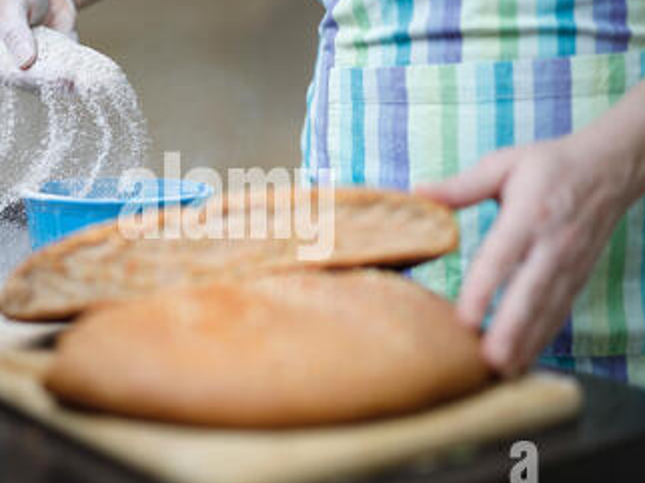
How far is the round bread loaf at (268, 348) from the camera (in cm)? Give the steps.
Edge pixels: (45, 382), (479, 337)
Real size ~ 25.8 cm
Size in the image = sqrt((479 - 45)**2 + (382 - 337)**2) = 436 px
Focal length ~ 930 px
Distance = focal length * real size / size in the image = 930 * 25.8 / 436 = 55.0 cm
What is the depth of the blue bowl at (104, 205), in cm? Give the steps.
Edge pixels: (28, 239), (211, 187)
Real size ~ 21.4 cm
Size in the image = sqrt((211 - 28)**2 + (239 - 187)**2) = 190 px
Distance = focal length * real size / size in the image = 930 * 21.4 / 190 = 104.7 cm
